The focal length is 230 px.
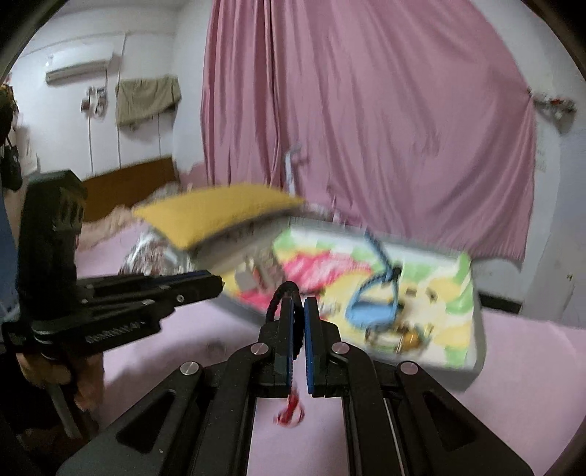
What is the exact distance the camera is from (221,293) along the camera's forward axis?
24.0 centimetres

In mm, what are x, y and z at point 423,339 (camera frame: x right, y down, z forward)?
(124, 89, 177)

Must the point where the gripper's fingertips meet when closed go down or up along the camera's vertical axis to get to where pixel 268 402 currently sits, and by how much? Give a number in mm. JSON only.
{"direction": "down", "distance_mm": 93}

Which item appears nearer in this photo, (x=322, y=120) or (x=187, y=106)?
(x=322, y=120)

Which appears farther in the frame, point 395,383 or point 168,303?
point 168,303

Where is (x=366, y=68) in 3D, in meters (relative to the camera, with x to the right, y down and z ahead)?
(0.409, -1.022, 0.936)

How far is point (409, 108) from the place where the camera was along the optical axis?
0.92 meters

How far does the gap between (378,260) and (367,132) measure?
106.6 cm

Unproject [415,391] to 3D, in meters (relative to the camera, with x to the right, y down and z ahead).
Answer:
(0.038, 0.046, 0.053)

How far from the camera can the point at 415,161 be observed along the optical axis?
104.1cm

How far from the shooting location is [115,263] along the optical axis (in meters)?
1.08

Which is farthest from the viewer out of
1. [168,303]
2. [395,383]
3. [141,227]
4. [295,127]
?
[141,227]

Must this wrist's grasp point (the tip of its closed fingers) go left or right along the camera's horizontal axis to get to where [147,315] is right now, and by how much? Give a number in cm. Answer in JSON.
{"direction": "left", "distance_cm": 8.1}

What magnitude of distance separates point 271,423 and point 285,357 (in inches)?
4.66

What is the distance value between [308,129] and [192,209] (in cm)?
101.9

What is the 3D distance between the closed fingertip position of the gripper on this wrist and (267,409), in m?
0.10

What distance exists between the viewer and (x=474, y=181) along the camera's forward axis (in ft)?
2.84

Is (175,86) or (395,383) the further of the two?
(175,86)

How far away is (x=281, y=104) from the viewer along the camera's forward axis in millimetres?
1303

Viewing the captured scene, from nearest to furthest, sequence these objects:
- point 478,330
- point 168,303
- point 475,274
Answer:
point 168,303 < point 478,330 < point 475,274

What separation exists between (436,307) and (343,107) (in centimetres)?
127.7

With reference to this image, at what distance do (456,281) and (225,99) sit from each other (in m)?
1.97

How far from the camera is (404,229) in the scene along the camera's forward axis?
48.38 inches

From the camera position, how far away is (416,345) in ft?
0.58

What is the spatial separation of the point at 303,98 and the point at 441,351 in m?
1.50

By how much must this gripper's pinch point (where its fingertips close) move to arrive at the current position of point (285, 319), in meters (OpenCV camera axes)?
(-0.005, -0.005, -0.034)

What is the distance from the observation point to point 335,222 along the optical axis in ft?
3.99
